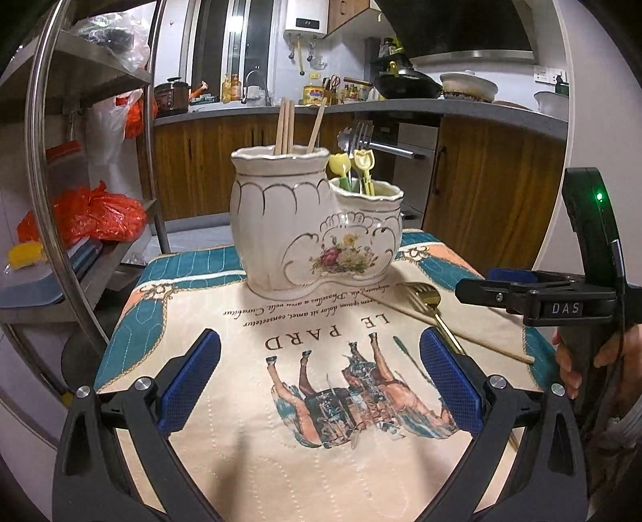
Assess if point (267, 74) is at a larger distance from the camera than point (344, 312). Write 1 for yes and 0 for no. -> 1
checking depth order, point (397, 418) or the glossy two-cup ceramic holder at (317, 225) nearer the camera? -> point (397, 418)
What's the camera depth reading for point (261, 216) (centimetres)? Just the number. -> 18.1
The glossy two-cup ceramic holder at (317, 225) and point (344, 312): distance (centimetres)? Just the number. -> 8.4
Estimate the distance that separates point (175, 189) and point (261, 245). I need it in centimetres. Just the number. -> 152.3
